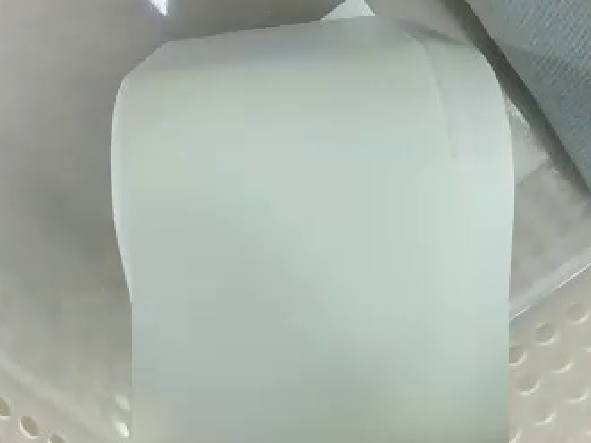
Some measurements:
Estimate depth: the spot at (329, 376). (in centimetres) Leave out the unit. 9.0
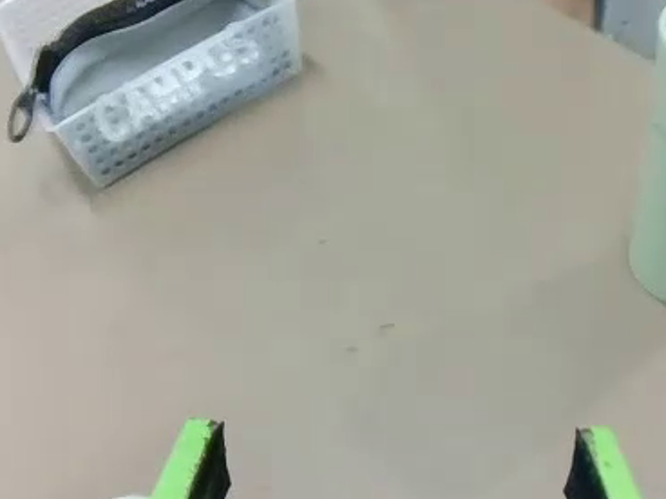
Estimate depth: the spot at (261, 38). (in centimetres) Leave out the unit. 44.9
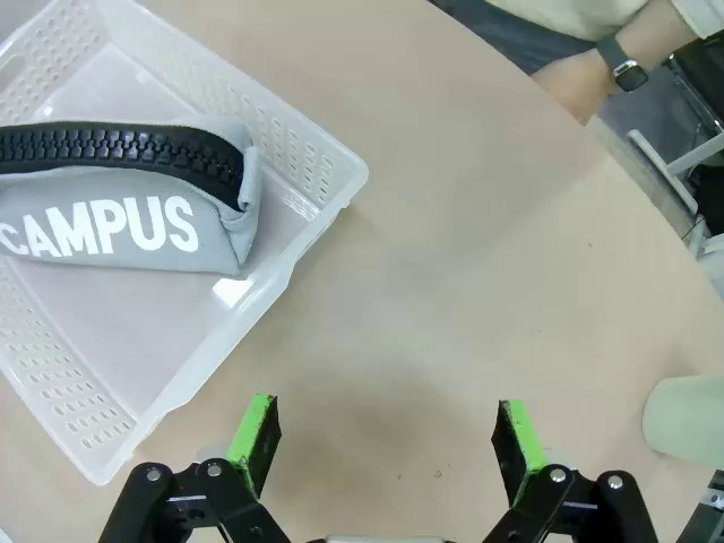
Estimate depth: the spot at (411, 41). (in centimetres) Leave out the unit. 28.3
